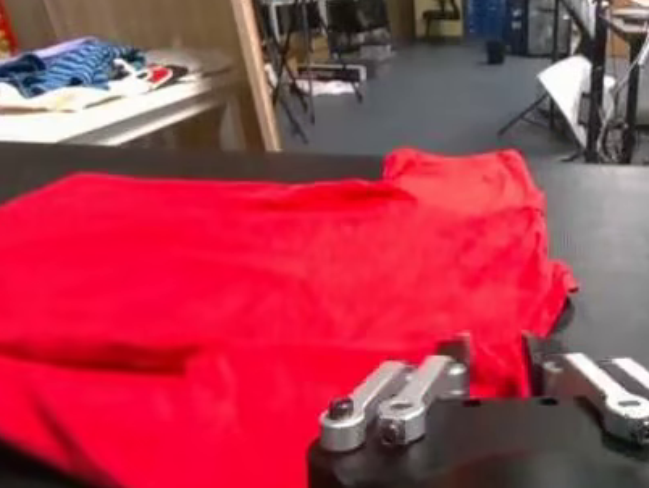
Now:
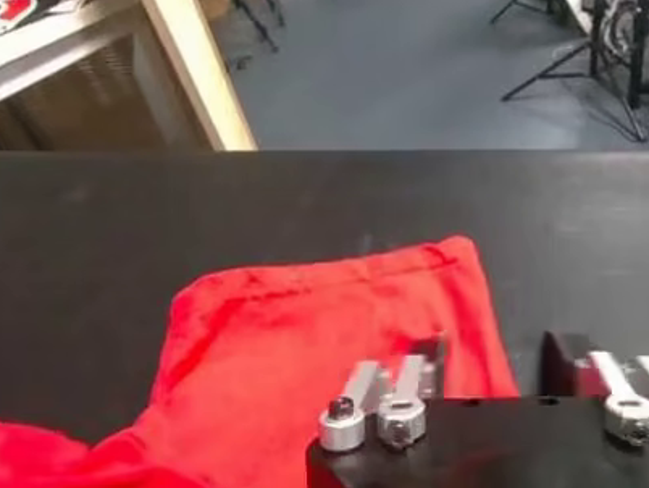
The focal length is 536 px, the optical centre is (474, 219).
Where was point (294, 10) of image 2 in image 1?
[324, 112]
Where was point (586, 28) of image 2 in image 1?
[582, 139]
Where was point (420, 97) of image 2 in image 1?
hidden
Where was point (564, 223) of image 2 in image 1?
[546, 190]
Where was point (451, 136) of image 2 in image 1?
hidden
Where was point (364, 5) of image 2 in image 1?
[386, 112]
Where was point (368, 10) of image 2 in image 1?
[390, 116]
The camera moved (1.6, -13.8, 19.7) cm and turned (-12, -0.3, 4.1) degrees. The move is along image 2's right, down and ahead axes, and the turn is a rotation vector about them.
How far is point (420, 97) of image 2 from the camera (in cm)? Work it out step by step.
Match in image 1: hidden, so can't triangulate
Depth ≈ 227.3 cm
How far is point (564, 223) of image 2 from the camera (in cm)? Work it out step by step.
Match in image 1: (546, 190)
Lens distortion: small
Without the rotation = (546, 190) rotated by (12, 0.3, -4.1) degrees = (545, 69)
Parallax in y = 69 - 223 = -154 px
Pixels from centre = 69 - 219 = -150 px
Depth = (focal length · move down - pixels from centre · move ahead) / parallax = (536 · (-13.8) - (-150) · 19.7) / (-154) = (-7396.8 - (-2955)) / (-154) = -4441.8 / (-154) = 28.8 cm
